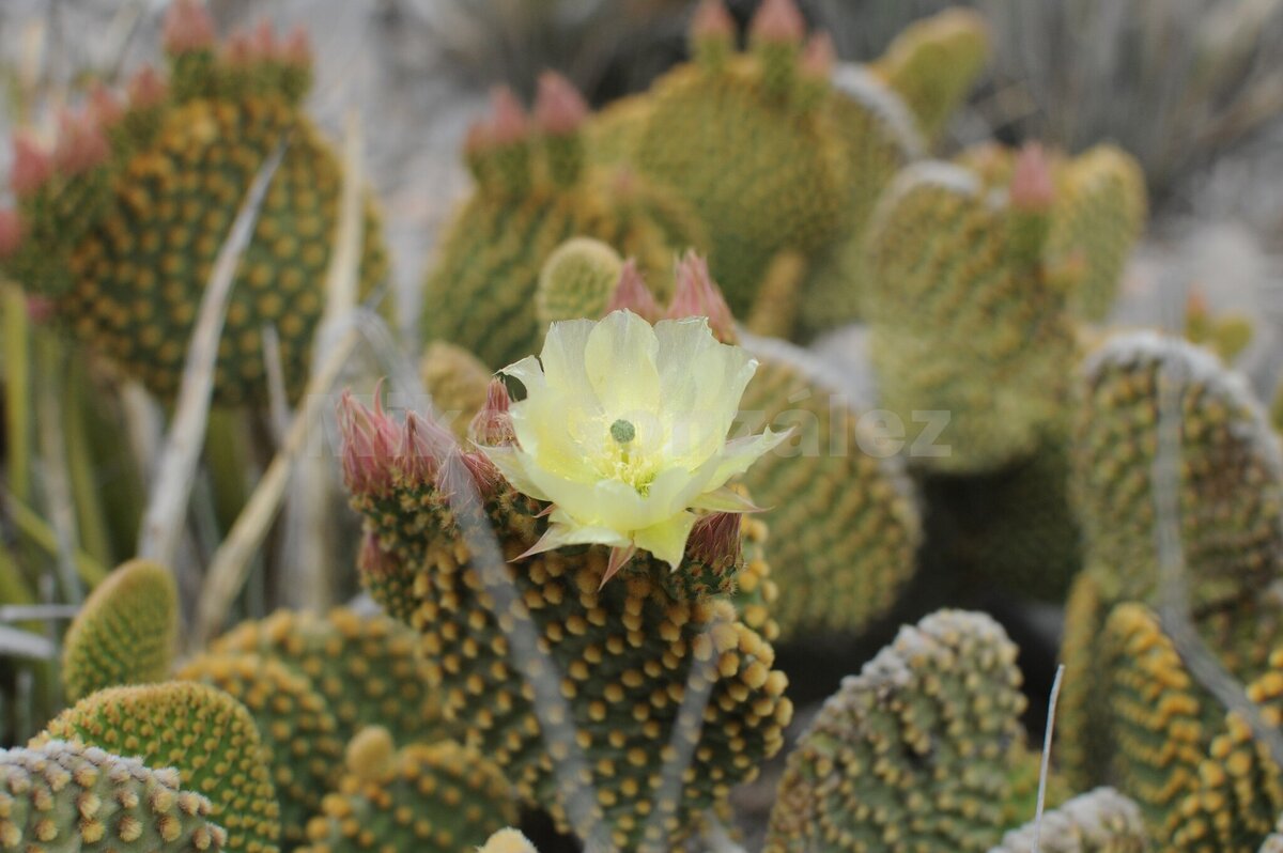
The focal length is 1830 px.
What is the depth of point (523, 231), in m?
0.583
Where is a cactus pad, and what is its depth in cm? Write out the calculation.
Location: (825, 498)
Opposite edges: (782, 341), (861, 626)
Size in the image = √((861 - 782)² + (626 - 341)²) = 296 px
Actual size ≈ 8.6 cm
Depth = focal length · actual size / size in the image = 1830 · 8.6 / 296 = 53.2 cm
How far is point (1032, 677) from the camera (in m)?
0.613
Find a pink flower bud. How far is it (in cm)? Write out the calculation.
Location: (367, 445)
Opposite edges: (348, 391), (373, 492)
Size in the image = √((373 - 348)² + (492 - 391)²) = 104 px
Actual size ≈ 2.1 cm
Depth = focal length · actual size / size in the image = 1830 · 2.1 / 104 = 37.0 cm
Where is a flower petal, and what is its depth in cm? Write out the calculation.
Location: (623, 365)
Opposite edges: (616, 310), (630, 418)
Size in the image = √((630 - 616)² + (418 - 310)²) = 109 px
Actual size ≈ 2.1 cm
Depth = focal length · actual size / size in the image = 1830 · 2.1 / 109 = 35.3 cm
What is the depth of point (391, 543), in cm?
38.4
